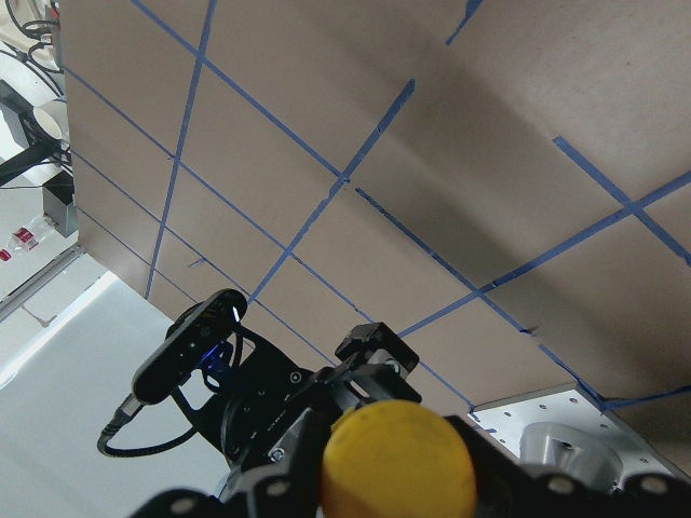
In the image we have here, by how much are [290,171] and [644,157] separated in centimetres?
42.7

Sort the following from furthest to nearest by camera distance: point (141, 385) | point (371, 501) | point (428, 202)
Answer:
point (428, 202) → point (141, 385) → point (371, 501)

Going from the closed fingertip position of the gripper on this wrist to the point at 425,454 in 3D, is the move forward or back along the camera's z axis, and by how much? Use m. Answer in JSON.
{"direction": "back", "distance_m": 0.041}

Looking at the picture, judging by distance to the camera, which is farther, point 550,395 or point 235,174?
point 235,174

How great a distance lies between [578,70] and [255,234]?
0.579 m

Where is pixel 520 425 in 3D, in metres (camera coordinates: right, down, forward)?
(0.280, 0.266, 0.806)

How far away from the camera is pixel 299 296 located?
3.052ft

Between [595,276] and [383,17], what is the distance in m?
0.353

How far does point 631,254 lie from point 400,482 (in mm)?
484

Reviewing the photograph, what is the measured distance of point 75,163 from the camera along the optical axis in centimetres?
102.3

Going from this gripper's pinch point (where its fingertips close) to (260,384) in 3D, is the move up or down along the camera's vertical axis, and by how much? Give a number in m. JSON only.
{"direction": "down", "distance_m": 0.030}

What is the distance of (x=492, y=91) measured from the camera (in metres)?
0.467

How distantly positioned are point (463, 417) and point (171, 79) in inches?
29.14

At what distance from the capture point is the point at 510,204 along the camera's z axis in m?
0.545

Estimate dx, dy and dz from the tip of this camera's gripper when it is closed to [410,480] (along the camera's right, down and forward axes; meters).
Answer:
(0.003, -0.006, -0.044)

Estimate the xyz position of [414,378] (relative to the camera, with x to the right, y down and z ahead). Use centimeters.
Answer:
(12.3, 21.6, 91.9)

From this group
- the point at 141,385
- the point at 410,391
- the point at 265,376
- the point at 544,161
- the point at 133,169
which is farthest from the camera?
the point at 133,169

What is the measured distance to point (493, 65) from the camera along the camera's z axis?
450 mm

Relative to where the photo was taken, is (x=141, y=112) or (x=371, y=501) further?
(x=141, y=112)

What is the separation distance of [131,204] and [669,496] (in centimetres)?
106.4

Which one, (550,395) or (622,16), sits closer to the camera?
(622,16)

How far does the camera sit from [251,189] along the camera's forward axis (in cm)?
77.7

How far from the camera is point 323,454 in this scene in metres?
0.127

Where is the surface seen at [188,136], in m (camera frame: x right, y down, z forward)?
(-0.242, -0.190, 0.765)

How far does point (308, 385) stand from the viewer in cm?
33.6

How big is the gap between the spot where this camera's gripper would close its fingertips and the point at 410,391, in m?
0.109

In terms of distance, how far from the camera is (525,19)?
16.19 inches
